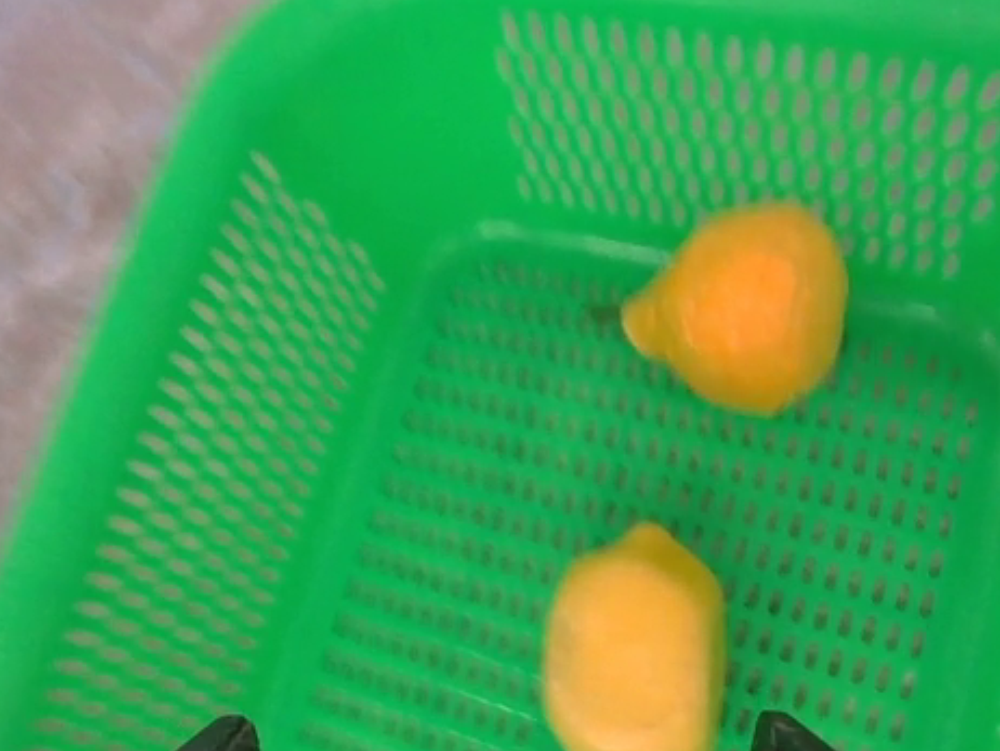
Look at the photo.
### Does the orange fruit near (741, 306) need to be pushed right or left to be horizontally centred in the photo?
Left.

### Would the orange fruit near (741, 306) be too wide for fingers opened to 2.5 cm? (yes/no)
Yes.

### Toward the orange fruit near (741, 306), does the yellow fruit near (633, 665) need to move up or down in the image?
Up.

